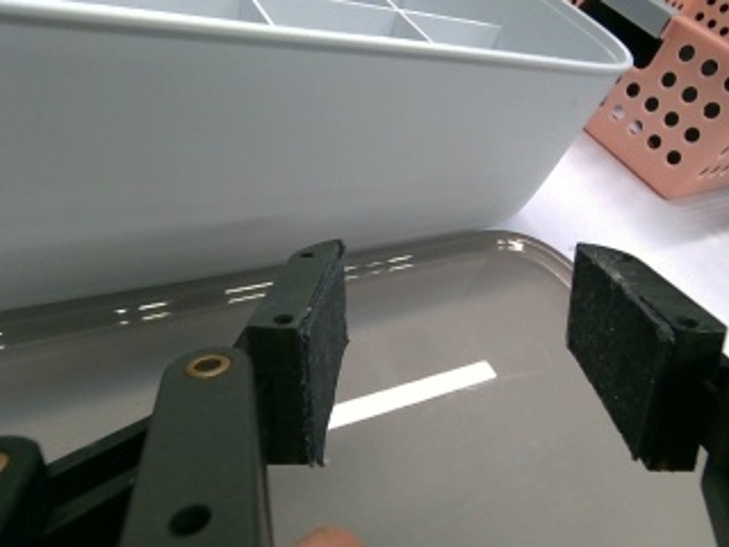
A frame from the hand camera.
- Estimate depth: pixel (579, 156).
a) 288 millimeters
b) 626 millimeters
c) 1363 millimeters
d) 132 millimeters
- a
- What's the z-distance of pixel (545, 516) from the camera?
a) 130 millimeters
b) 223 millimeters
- a
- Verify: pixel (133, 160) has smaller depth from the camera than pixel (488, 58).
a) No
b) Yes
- b
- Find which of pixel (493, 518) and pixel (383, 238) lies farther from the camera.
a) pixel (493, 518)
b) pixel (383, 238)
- b
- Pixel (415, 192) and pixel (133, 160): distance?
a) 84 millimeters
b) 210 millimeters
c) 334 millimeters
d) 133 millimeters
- a
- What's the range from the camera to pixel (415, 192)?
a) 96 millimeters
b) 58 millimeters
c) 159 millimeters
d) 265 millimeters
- c
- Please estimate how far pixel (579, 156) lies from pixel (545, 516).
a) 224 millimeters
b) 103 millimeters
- a
